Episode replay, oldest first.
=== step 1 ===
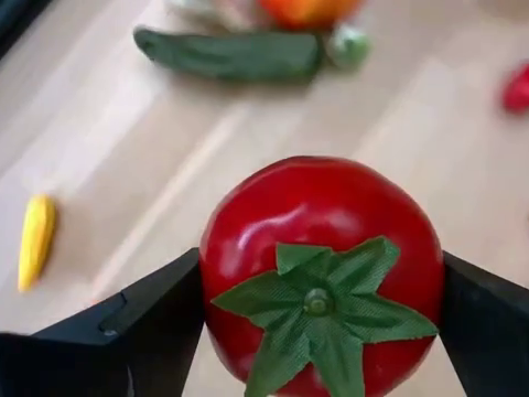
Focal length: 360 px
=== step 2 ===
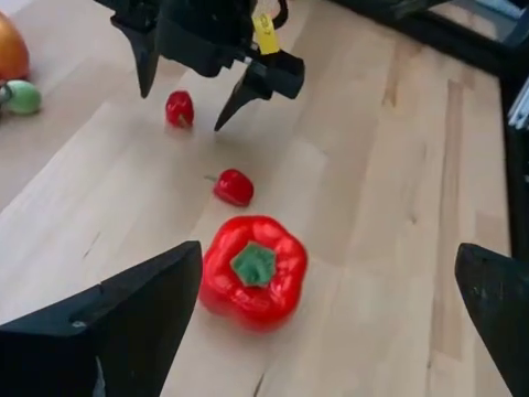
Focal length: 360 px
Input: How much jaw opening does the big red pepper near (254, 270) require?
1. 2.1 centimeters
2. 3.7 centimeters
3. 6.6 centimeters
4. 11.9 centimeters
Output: 3.
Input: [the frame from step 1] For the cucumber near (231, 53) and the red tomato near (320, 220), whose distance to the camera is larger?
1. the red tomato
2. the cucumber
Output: 2.
